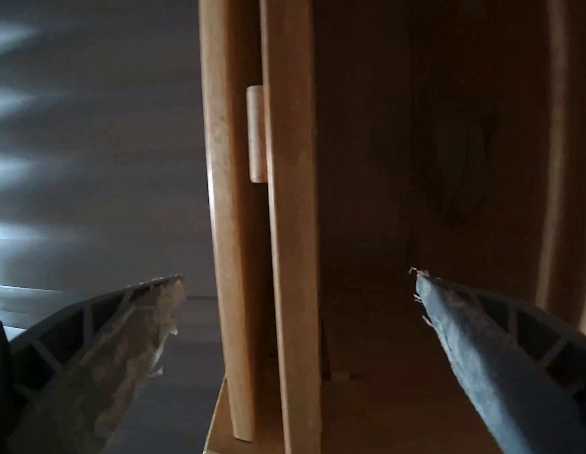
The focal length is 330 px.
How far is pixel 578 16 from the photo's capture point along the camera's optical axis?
5.44 inches

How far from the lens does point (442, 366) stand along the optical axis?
0.864 ft

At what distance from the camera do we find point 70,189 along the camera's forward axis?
40.31 inches

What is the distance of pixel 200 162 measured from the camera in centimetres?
97.6

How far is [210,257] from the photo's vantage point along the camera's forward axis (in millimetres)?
1029

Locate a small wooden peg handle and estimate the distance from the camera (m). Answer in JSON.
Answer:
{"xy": [255, 133], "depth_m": 0.136}

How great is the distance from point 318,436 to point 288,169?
133 millimetres

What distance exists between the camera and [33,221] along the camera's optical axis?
106.0 cm

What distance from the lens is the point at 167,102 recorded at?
933mm

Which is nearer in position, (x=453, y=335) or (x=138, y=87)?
(x=453, y=335)

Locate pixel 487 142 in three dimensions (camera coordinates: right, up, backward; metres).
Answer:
(0.162, 0.068, -0.254)

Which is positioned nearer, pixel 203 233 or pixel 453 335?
pixel 453 335

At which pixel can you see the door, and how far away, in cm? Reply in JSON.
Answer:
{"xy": [287, 186], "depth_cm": 13.0}

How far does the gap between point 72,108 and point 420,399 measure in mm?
1181

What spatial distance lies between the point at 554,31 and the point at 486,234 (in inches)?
6.59

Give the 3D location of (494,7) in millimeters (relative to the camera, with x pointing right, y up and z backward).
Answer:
(157, 169, -214)

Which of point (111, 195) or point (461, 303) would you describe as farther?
point (111, 195)

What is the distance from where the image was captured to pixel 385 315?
347 millimetres

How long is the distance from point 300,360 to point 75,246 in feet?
3.85
